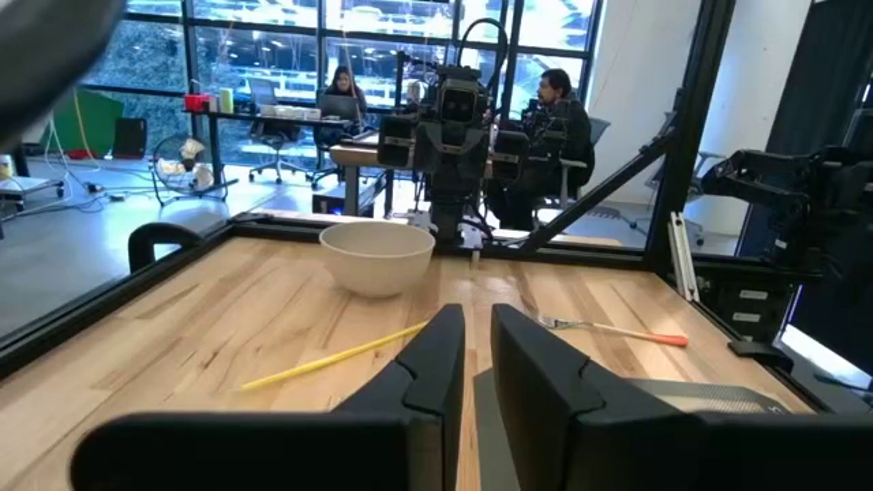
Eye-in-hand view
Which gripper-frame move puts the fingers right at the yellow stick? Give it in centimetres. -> 11.5cm left, then 19.7cm down, then 27.9cm forward
